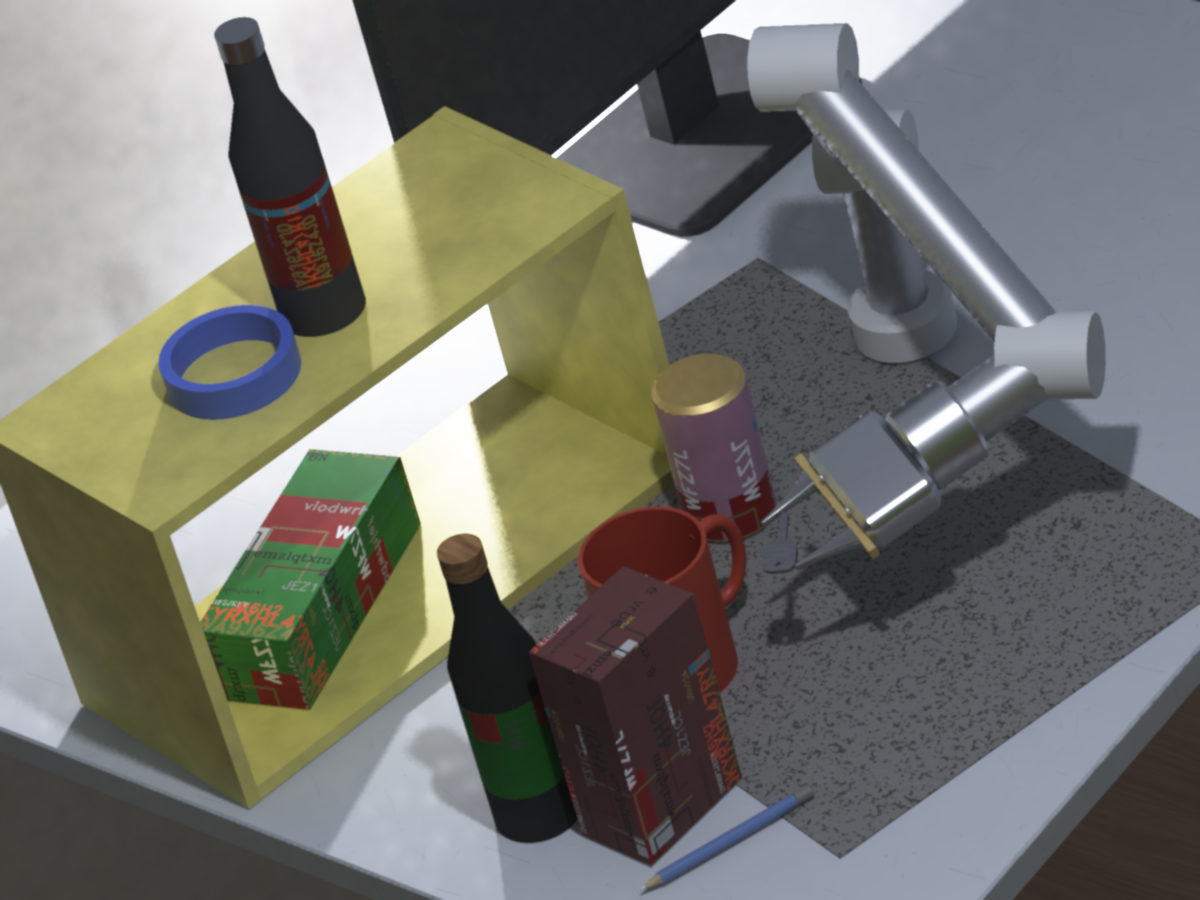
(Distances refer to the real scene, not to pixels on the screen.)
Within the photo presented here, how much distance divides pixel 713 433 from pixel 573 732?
304 millimetres

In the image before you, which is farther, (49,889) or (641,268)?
(49,889)

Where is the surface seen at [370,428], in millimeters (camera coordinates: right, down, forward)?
(-168, -16, 3799)

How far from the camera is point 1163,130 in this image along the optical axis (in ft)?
12.72

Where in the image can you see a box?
(636,714)

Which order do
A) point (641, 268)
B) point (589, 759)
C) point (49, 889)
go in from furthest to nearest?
point (49, 889)
point (641, 268)
point (589, 759)

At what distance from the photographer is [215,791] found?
11.539ft

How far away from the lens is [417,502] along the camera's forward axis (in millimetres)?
3697

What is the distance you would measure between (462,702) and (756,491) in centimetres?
33.8

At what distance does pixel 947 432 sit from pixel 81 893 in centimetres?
93.6

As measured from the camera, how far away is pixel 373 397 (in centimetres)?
382.8

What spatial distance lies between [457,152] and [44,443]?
37.5 centimetres

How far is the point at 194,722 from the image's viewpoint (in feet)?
11.41

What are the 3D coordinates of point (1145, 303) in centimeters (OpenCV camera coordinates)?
(39.2, -10.5, 371.7)

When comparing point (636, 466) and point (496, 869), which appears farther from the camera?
point (636, 466)

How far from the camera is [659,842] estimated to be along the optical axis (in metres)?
3.36

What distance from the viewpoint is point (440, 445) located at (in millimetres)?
3743

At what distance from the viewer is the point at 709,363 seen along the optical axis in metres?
3.56
